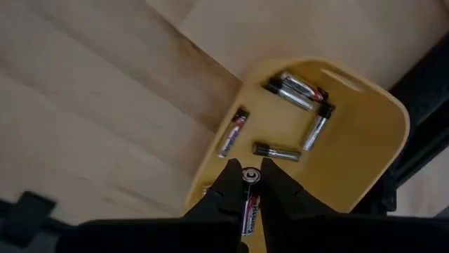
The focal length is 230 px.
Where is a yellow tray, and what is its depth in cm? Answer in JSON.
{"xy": [337, 171], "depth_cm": 17.5}
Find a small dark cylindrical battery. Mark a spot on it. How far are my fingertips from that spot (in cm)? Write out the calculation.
Where the fingertips would meet: at (248, 166), depth ≈ 10.9 cm
Small dark cylindrical battery: at (262, 150), depth ≈ 19.2 cm
Ahead = object depth − fingertip depth = 19.2 − 10.9 = 8.3 cm
Right of the fingertips ≈ 2.0 cm
Down from the fingertips ≈ 0.0 cm
Total distance = √(ahead² + right² + down²) = √(8.3² + 2.0² + 0.0²) = 8.5 cm
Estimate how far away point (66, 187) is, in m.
0.192
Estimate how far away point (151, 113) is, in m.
0.173
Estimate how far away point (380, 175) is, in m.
0.150
